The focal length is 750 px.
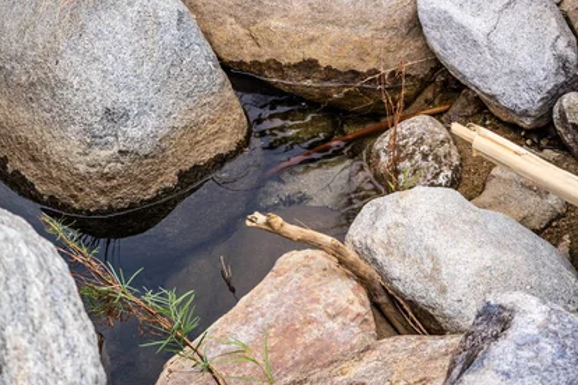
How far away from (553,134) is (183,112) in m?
2.17

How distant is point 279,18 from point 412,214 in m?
1.71

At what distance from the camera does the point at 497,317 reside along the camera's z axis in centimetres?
202

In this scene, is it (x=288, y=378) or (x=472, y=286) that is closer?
(x=288, y=378)

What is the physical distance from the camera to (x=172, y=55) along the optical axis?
4.20 m

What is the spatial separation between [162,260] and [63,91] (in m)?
1.07

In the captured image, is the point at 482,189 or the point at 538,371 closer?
the point at 538,371

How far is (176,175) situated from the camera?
4325 mm

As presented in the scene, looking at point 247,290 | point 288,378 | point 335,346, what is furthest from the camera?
point 247,290

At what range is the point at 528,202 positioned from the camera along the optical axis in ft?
13.8

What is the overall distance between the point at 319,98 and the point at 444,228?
1545mm

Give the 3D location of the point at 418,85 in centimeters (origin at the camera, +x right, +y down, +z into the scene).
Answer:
(83, -68, 484)

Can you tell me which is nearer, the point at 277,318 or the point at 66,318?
the point at 66,318

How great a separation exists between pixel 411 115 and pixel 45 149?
225 cm

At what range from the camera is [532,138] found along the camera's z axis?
14.8ft

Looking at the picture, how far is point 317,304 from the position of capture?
3.60 metres

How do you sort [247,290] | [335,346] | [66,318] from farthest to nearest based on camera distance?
[247,290] > [335,346] > [66,318]

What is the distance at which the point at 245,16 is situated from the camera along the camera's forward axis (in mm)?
4759

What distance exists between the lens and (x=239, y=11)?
4.76 meters

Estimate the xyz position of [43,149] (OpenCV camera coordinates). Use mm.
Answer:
(-1338, -233, 4070)

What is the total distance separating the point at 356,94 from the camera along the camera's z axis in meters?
4.82

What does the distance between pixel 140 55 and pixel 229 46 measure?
2.83ft

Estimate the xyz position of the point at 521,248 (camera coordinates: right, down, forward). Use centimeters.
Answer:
(112, 27, 365)
